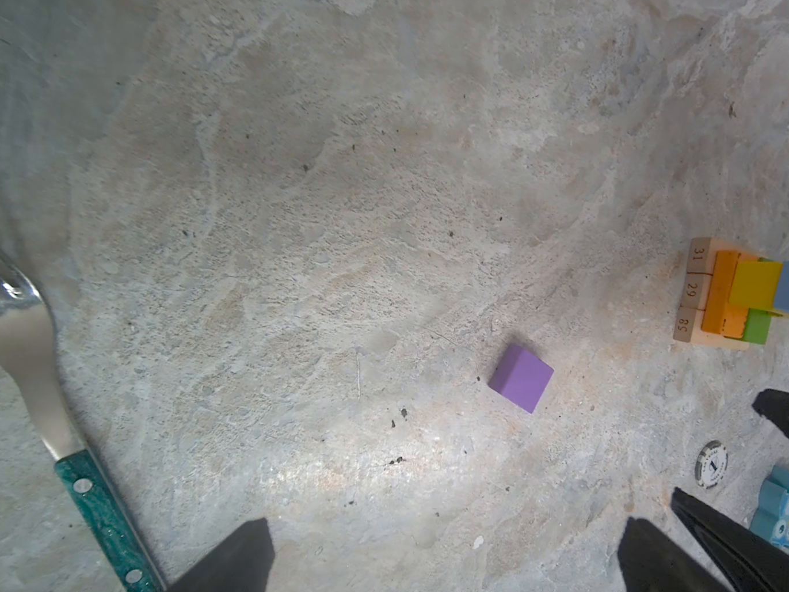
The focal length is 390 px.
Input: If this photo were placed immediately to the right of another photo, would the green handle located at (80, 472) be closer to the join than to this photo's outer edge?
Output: yes
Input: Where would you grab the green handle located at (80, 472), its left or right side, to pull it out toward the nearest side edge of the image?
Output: left
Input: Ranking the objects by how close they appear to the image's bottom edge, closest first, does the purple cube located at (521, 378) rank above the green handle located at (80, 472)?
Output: no
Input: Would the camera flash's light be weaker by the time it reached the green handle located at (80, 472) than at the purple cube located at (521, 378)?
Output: no
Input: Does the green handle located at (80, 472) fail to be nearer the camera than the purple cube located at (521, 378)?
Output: no
